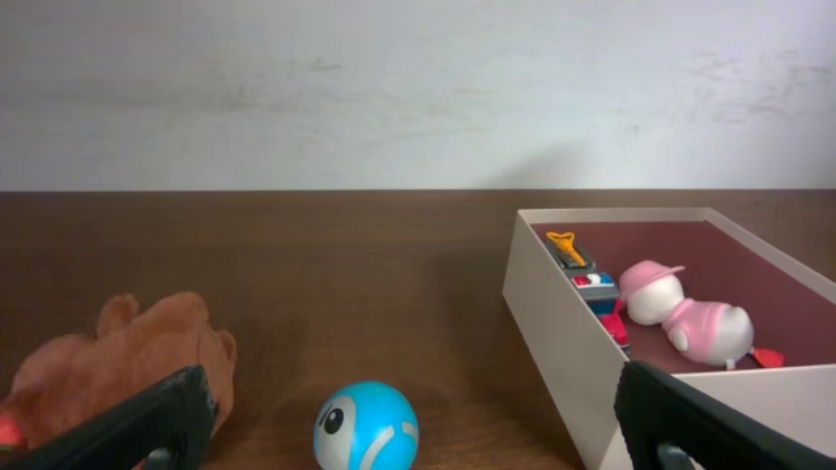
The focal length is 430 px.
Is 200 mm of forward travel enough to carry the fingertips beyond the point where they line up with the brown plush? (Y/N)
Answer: Y
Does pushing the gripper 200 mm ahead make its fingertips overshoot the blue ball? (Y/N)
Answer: Y
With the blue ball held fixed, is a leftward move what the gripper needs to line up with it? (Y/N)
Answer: Y
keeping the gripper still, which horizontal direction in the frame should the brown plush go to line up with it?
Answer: right
